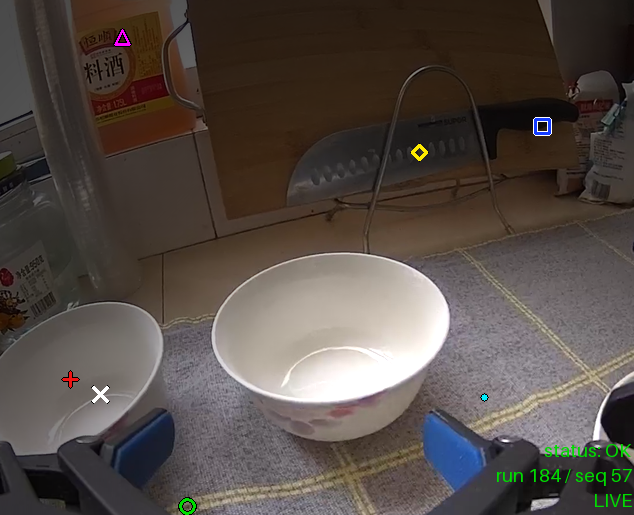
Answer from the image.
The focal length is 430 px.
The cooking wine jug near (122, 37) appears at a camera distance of thirty-one centimetres.
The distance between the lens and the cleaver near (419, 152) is thirty-two centimetres.
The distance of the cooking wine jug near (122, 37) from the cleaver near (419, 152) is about twenty-seven centimetres.
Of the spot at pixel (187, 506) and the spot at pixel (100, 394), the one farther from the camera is the spot at pixel (100, 394).
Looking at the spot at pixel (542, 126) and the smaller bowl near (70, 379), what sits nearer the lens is the smaller bowl near (70, 379).
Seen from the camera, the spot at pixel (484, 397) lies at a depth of twenty centimetres.
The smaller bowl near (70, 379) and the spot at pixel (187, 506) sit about eleven centimetres from each other.
